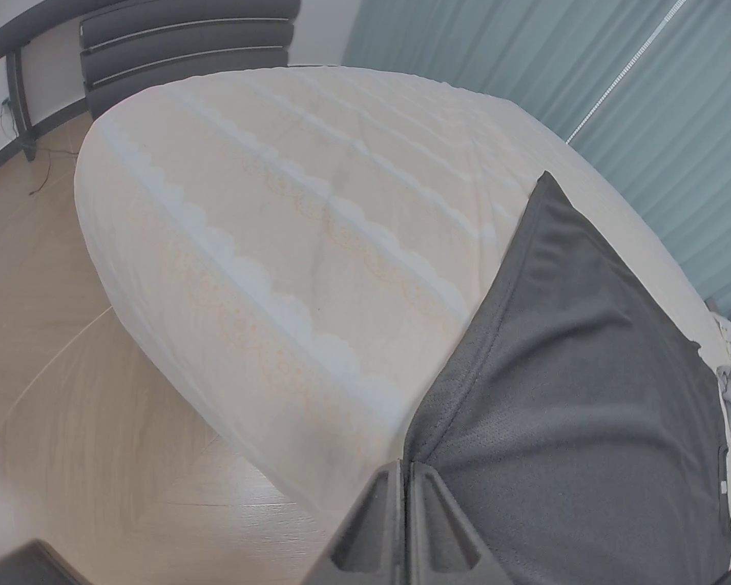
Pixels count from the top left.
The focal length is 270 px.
**Question:** Between the spot at x=195, y=267 and the spot at x=498, y=134, how much farther out is the latter? (in centimeters)
**Answer:** 29.2 cm.

**Question:** Between the spot at x=238, y=195 and the spot at x=416, y=195, how much farther out is the latter? (in centimeters)
**Answer:** 4.8 cm.

**Question:** Between the spot at x=448, y=303 and the spot at x=545, y=213, how much farther out is the latter? (in centimeters)
**Answer:** 9.9 cm.

**Question:** How much distance lies between the spot at x=448, y=303 and the spot at x=416, y=195, point to point? (in centimeters)
**Answer:** 10.0 cm.

**Question:** Camera distance of the spot at x=233, y=221? (in centimeters)
**Answer:** 14.4 cm.

**Question:** Report the point-to-point distance between the spot at x=545, y=213 and the spot at x=498, y=134. (in centimeters)
**Answer:** 27.3 cm.

